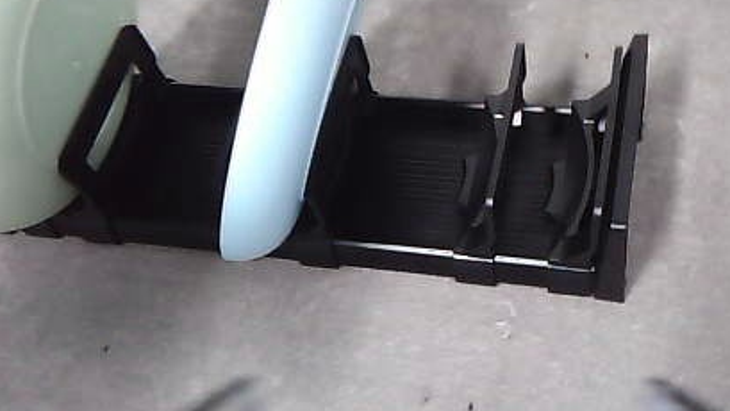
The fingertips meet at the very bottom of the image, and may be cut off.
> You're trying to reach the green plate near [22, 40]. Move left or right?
left
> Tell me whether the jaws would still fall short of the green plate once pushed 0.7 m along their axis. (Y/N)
N
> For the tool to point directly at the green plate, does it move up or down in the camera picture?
up
